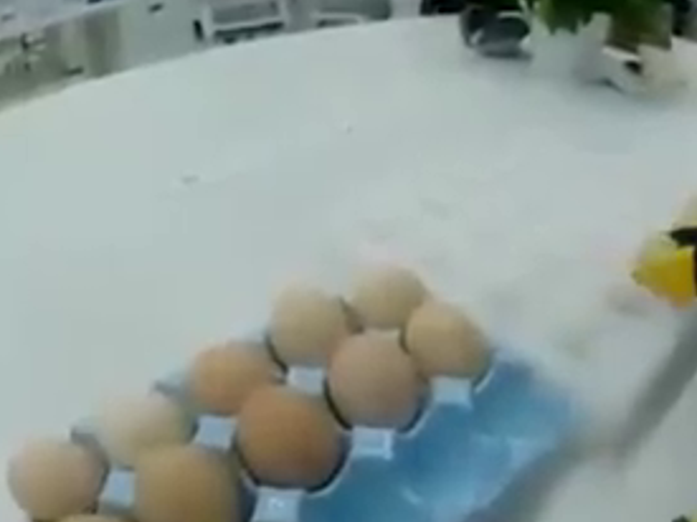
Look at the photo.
teleop here, will the tan egg at (287, 437) fit between the pads at 9 centimetres open? Write 1 for yes and 0 for no. -> 1
Checking: how far is the blue egg tray at (406, 487) from the tan egg at (287, 437)? -> 5.2 centimetres
